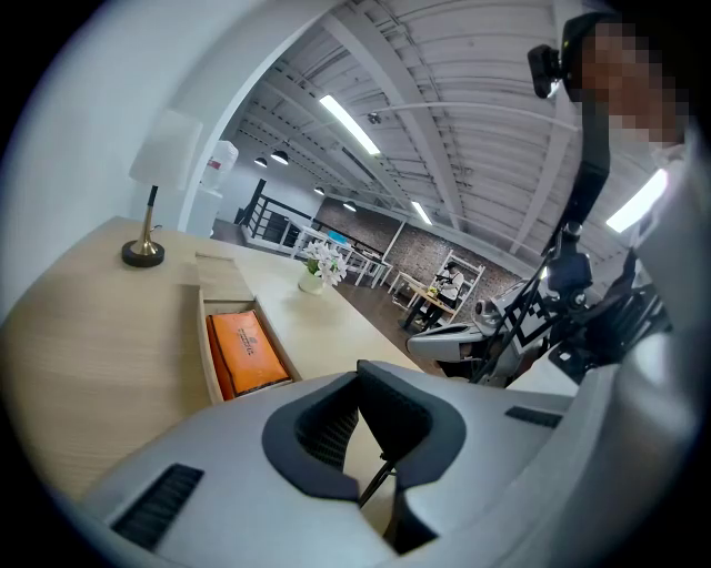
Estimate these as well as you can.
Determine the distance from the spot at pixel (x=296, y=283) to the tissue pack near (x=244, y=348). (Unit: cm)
49 centimetres.
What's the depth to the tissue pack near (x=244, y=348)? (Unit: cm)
20 centimetres.
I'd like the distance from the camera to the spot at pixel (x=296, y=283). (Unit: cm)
67 centimetres.
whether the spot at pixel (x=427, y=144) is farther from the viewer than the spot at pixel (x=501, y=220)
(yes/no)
No.
